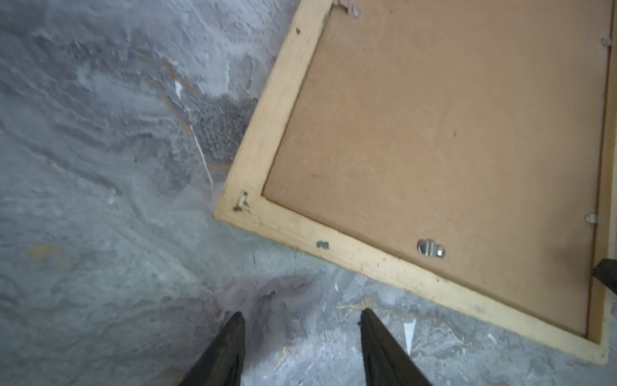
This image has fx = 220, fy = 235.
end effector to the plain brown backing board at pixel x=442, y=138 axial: 8.3 centimeters
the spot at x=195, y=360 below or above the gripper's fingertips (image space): below
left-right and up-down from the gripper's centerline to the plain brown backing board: 9.5 centimeters right, 5.7 centimeters up
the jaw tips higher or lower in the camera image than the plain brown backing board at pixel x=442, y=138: lower
